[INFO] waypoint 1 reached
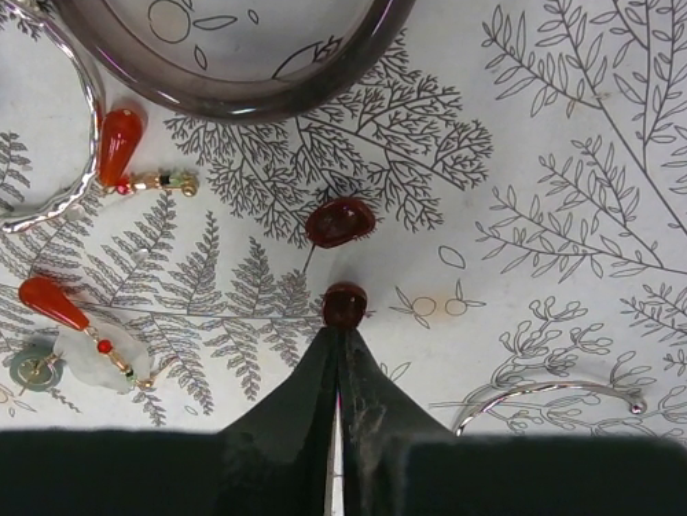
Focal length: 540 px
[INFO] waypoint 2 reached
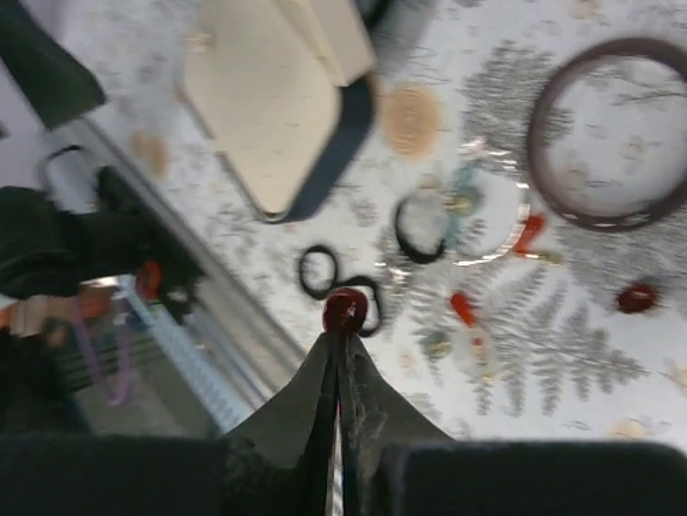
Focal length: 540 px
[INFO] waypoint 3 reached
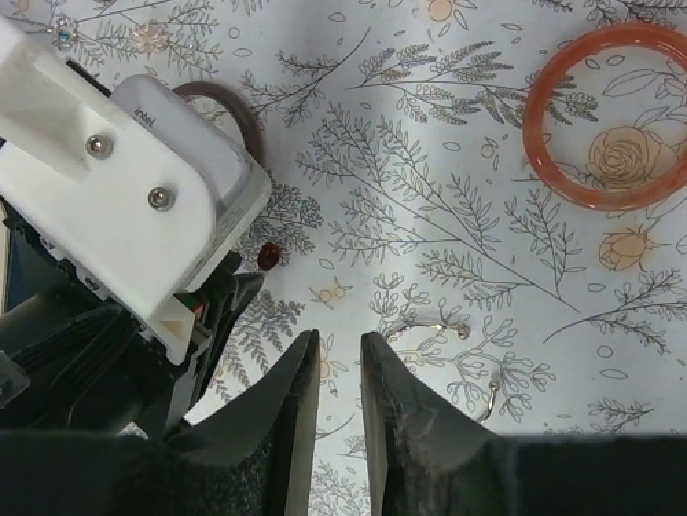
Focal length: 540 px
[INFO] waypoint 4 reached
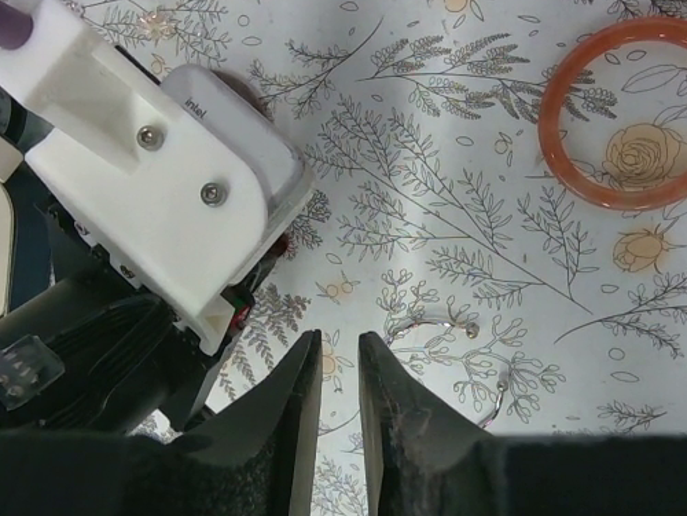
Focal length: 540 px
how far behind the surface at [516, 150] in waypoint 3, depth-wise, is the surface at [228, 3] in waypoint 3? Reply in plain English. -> The depth gap between the surface at [516, 150] in waypoint 3 and the farther surface at [228, 3] in waypoint 3 is 40 mm.
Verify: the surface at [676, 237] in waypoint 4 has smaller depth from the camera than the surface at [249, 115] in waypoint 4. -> nope
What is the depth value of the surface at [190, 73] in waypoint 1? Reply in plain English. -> The z-distance from the camera to the surface at [190, 73] in waypoint 1 is 118 mm.
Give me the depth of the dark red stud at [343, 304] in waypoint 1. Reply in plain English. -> In camera coordinates, the dark red stud at [343, 304] in waypoint 1 has a depth of 149 mm.
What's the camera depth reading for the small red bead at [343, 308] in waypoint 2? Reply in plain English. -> The camera sees the small red bead at [343, 308] in waypoint 2 at a depth of 144 mm.
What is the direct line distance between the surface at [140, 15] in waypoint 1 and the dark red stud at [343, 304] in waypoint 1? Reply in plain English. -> The distance of the surface at [140, 15] in waypoint 1 from the dark red stud at [343, 304] in waypoint 1 is about 84 mm.
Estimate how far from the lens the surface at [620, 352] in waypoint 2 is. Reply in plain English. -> The camera sees the surface at [620, 352] in waypoint 2 at a depth of 237 mm.
